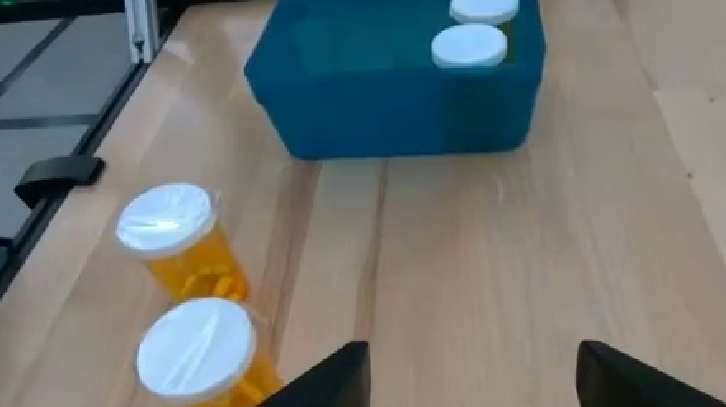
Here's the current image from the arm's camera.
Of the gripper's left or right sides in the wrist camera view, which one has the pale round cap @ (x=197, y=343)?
left
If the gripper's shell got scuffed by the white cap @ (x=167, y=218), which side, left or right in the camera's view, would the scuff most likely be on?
left
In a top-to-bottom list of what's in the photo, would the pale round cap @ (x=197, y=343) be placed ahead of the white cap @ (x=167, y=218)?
no
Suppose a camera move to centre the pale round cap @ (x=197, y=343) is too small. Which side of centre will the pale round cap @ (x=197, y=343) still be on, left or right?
left
